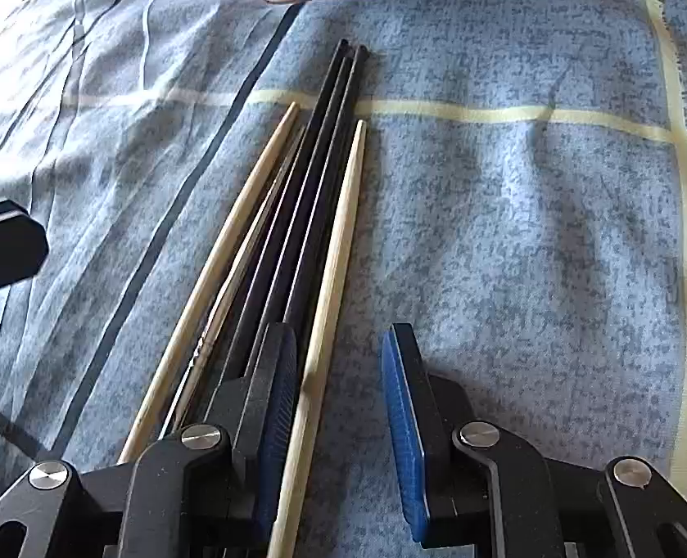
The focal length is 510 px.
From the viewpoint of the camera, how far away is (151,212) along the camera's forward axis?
0.582 ft

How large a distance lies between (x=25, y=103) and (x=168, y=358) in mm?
222

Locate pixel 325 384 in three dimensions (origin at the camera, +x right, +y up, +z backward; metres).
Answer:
(-0.005, -0.028, -0.131)

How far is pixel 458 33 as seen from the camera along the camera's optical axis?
0.186 m

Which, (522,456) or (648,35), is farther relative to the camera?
(648,35)

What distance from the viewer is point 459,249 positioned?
0.458 ft

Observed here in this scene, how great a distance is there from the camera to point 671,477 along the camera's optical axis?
3.74 inches

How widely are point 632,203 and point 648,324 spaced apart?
0.038m

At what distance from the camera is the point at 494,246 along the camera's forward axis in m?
0.137

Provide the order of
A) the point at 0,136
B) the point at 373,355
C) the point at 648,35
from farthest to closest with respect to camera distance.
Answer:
1. the point at 0,136
2. the point at 648,35
3. the point at 373,355

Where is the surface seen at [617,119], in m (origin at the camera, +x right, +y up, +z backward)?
(0.092, 0.050, -0.144)

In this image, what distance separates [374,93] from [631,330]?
0.403 feet

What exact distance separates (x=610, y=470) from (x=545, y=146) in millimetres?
109

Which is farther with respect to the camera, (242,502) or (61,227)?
(61,227)

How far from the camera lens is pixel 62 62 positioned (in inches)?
10.40

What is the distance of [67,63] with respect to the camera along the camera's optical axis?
260mm

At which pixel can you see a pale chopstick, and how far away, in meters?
(329, 270), 0.144 meters

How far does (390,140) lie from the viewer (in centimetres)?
16.5
